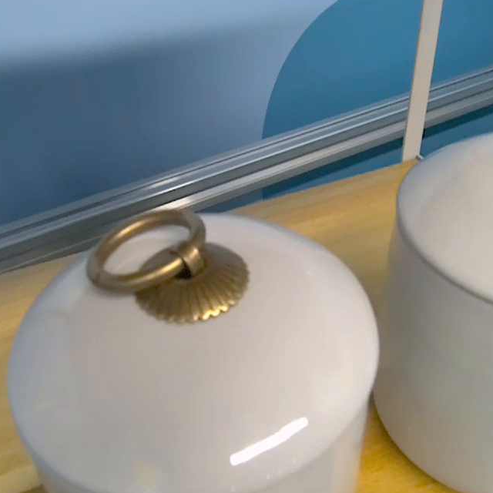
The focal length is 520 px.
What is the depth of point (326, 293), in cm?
10.1
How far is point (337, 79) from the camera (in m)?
0.54
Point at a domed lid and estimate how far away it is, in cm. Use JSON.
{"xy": [185, 390], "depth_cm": 8.6}
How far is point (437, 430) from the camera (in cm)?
14.0
